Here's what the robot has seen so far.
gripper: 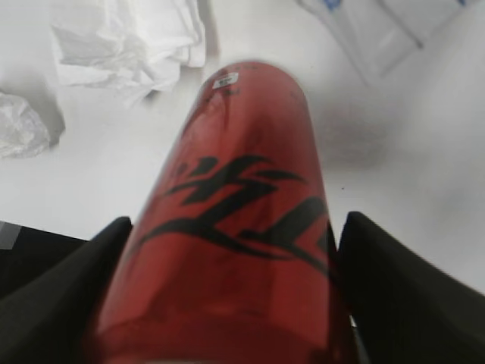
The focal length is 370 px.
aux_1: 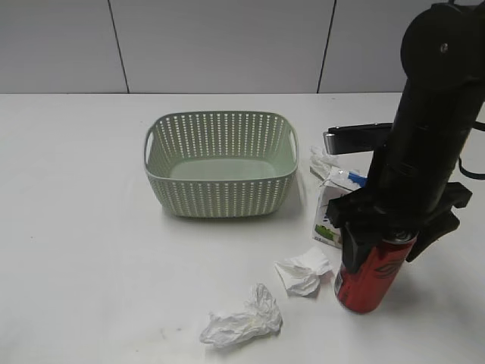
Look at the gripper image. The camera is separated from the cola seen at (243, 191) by 8.7 centimetres.
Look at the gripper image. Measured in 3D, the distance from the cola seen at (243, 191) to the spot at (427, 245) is 16.7 centimetres.
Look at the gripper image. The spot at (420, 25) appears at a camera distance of 15.5 centimetres.
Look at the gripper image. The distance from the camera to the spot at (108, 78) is 15.6 centimetres.
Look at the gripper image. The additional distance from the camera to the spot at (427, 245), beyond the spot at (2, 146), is 3.9 centimetres.
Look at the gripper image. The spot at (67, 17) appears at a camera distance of 14.5 centimetres.
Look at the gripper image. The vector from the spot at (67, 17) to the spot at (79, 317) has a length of 11.6 centimetres.
